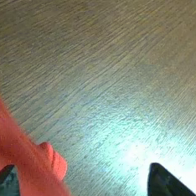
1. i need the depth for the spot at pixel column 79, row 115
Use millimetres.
About 236mm
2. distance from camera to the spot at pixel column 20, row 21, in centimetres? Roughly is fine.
About 21cm
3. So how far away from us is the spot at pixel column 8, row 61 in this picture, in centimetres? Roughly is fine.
About 20cm
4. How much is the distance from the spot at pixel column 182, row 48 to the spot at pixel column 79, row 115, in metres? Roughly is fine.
About 0.17m
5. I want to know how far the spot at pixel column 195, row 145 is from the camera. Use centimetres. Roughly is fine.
About 33cm
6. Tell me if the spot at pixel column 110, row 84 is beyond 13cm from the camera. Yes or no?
Yes
